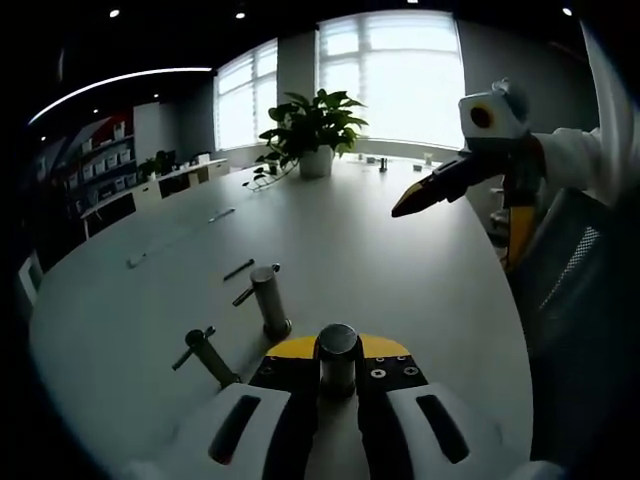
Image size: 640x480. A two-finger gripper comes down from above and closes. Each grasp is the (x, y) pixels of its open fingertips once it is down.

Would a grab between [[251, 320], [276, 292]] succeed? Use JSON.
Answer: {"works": false, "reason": "too_narrow"}

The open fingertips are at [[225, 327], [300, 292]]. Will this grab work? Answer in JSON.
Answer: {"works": true}

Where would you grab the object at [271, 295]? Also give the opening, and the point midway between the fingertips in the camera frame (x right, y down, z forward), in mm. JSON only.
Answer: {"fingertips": [[247, 300], [289, 313]], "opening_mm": 41, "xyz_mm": [-53, 51, 160]}

